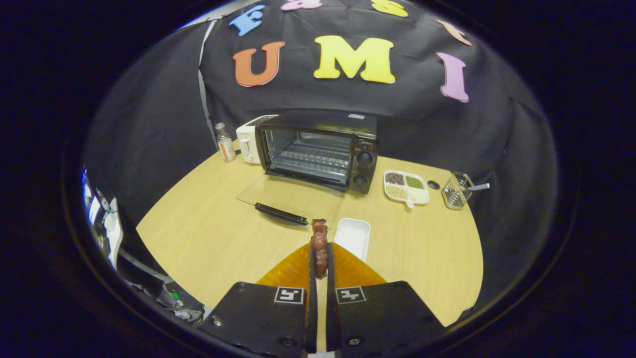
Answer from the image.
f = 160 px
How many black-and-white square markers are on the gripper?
There are two square markers on the gripper.

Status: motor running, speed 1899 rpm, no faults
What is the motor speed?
The motor speed is 1899 rpm.

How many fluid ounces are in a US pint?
There are 16 US fluid ounces in a US pint.

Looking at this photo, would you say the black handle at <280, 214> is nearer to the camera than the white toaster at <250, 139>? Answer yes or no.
Yes

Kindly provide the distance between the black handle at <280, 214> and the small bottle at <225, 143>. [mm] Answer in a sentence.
That's roughly 460 mm.

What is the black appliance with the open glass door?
It is a toaster oven.

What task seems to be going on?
Moving food with a toaster oven

